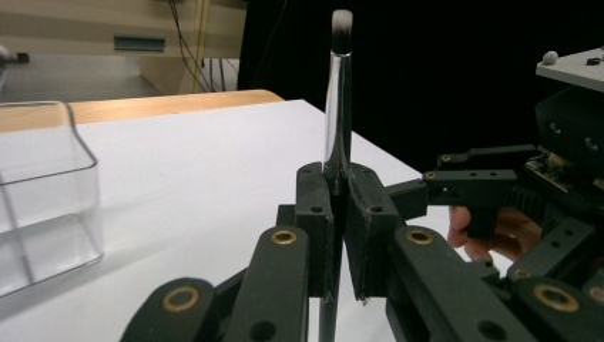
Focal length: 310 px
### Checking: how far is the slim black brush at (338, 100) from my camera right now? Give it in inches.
The depth is 3.4 in.

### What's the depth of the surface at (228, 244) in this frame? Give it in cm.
Around 27.6 cm.

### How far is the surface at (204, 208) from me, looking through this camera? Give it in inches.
Depth: 12.0 in.

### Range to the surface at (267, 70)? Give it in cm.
Somewhere near 150.8 cm.

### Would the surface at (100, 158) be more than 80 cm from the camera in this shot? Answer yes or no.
no

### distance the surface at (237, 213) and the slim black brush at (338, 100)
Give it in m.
They're about 0.245 m apart.

